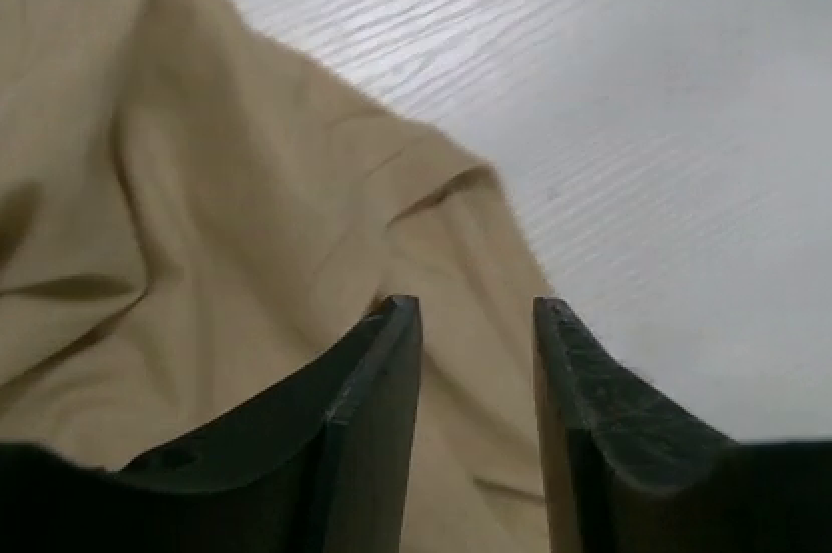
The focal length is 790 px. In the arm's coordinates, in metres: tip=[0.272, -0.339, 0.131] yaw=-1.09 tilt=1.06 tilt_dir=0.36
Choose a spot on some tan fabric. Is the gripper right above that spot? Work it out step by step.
Tan fabric: pixel (129, 209)
Where the gripper would land: (416, 329)
Offset right in the picture ≈ -0.085 m
Offset up in the picture ≈ 0.033 m
Picture right, in the arm's axes = (cos(yaw), sin(yaw)) = (cos(-1.09), sin(-1.09)) = (0.462, -0.887)
Picture up, in the arm's axes = (-sin(yaw), cos(yaw)) = (0.887, 0.462)
Move = offset right · picture right + offset up · picture up = -0.085 · (0.462, -0.887) + 0.033 · (0.887, 0.462) = (-0.010, 0.091) m
Target = tip + move = (0.272, -0.339) + (-0.010, 0.091) = (0.262, -0.248) m
Distance to move = √((-0.010)² + 0.091²) = 0.092 m
Lined up (within 0.02 m)? 0.092 ≥ 0.02, so no
